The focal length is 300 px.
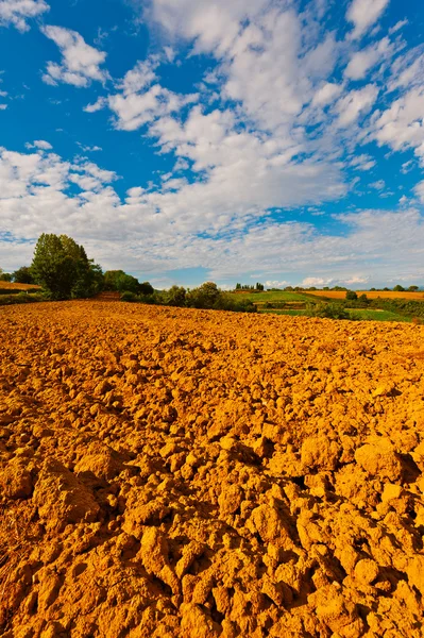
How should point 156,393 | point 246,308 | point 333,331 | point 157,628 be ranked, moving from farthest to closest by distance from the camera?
point 246,308 → point 333,331 → point 156,393 → point 157,628

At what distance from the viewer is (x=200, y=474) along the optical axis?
3.03 metres

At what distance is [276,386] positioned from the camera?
15.1 feet

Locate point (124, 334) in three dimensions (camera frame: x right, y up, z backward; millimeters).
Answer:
(-2376, -420, -8164)

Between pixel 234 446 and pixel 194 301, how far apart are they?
1077 inches

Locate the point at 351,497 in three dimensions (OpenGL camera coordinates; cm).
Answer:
(127, -163, -274)

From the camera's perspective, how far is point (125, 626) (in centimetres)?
181

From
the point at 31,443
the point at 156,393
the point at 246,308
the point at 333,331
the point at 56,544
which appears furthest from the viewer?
the point at 246,308

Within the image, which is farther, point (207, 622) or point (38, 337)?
point (38, 337)

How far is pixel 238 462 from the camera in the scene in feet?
10.3

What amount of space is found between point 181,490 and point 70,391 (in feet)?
9.54

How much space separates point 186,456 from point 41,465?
145 cm

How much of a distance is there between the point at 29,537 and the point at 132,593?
1.06 metres

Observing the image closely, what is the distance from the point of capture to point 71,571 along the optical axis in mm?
2109

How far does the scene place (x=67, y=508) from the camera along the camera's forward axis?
256cm

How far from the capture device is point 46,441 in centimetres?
357

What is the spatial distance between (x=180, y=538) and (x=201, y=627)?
2.03 feet

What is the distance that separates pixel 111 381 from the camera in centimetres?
525

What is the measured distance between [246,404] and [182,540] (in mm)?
1981

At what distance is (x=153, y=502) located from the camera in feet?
8.57

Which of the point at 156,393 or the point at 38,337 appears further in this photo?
the point at 38,337

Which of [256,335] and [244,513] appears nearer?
[244,513]

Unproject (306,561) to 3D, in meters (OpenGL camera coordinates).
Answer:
(0.68, -1.74, -2.15)
